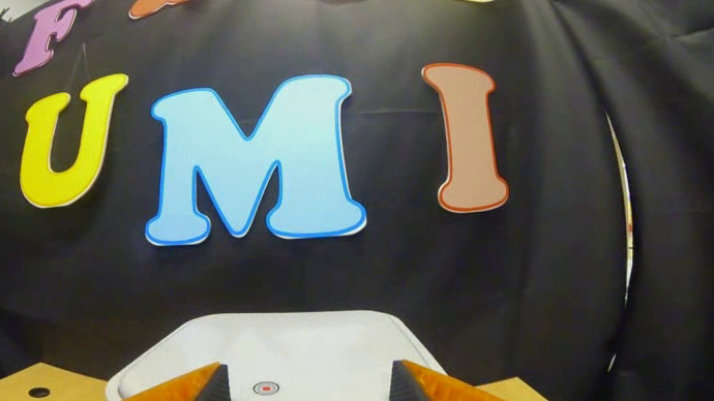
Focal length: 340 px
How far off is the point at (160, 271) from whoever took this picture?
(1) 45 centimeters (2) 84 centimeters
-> (1) 45 centimeters
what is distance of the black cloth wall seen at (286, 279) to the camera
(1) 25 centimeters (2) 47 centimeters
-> (2) 47 centimeters
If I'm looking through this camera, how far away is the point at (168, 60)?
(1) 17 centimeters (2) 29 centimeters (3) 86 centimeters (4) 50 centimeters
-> (4) 50 centimeters
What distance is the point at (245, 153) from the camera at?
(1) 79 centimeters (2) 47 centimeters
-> (2) 47 centimeters
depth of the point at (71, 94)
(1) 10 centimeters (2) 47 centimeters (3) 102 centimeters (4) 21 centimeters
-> (2) 47 centimeters
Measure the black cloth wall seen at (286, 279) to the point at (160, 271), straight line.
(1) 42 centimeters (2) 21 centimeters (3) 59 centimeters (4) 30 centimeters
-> (2) 21 centimeters
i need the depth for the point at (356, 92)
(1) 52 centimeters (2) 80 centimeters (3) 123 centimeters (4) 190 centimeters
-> (1) 52 centimeters
